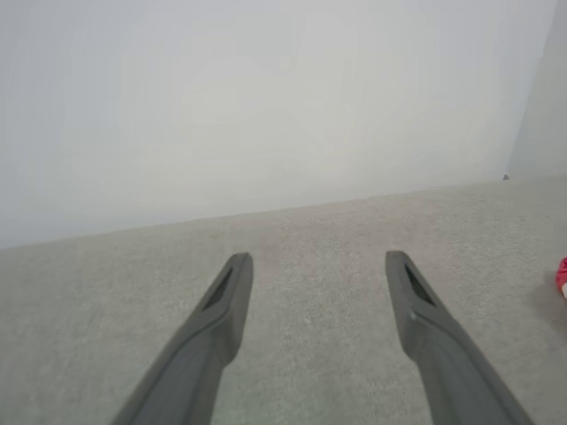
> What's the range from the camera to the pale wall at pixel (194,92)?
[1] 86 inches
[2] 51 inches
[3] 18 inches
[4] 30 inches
[3] 18 inches
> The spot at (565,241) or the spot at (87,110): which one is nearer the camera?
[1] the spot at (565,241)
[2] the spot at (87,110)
[1] the spot at (565,241)
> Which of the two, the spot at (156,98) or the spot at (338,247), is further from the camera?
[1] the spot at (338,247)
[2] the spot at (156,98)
[2] the spot at (156,98)
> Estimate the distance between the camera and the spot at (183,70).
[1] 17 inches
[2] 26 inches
[1] 17 inches
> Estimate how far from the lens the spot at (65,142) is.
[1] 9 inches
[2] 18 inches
[2] 18 inches
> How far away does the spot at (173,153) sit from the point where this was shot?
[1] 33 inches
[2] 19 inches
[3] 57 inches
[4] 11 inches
[2] 19 inches
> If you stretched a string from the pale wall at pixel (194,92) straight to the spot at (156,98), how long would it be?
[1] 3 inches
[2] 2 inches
[2] 2 inches
